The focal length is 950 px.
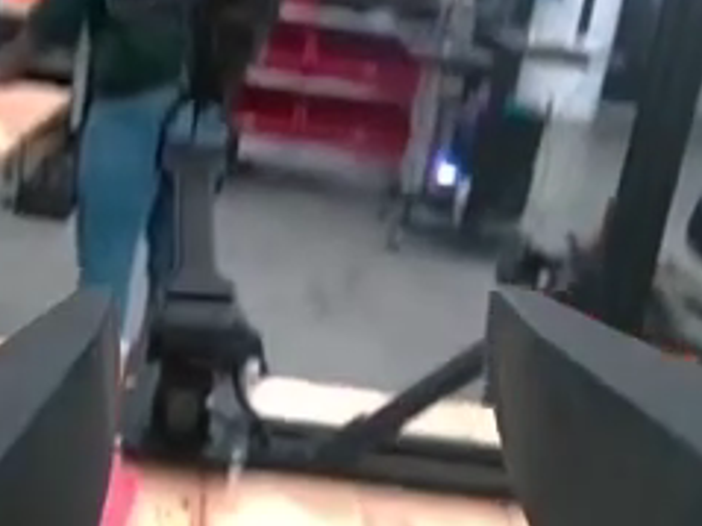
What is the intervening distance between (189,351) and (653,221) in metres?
0.41

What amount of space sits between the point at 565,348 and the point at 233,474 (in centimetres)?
81.8

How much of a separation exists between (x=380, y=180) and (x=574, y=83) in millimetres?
1250

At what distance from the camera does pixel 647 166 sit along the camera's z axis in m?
0.83

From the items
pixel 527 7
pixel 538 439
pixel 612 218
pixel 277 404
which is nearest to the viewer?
pixel 538 439

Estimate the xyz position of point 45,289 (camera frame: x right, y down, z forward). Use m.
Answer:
(-1.092, 0.096, 3.314)

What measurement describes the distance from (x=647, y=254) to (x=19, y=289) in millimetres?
2785

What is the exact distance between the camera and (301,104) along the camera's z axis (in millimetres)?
5296

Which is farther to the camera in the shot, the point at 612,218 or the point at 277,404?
the point at 277,404

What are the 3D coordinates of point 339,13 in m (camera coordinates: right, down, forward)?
(-0.070, -1.366, 5.138)

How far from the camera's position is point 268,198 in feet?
16.81

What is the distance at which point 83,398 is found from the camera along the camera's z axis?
87 mm

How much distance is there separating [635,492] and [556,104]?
15.879ft

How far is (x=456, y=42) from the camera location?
467.8 centimetres

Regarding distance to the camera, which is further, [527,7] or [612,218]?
[527,7]

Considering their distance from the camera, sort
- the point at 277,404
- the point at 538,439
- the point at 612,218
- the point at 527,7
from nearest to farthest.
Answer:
1. the point at 538,439
2. the point at 612,218
3. the point at 277,404
4. the point at 527,7

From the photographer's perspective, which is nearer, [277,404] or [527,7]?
[277,404]

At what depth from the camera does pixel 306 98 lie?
17.333 ft

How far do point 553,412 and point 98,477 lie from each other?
4.4 centimetres

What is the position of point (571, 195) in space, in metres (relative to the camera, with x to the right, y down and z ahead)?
(1.078, -0.349, 4.919)

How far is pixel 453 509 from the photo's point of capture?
2.967ft

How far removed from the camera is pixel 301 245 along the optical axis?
4571 millimetres

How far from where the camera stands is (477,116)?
15.239 feet
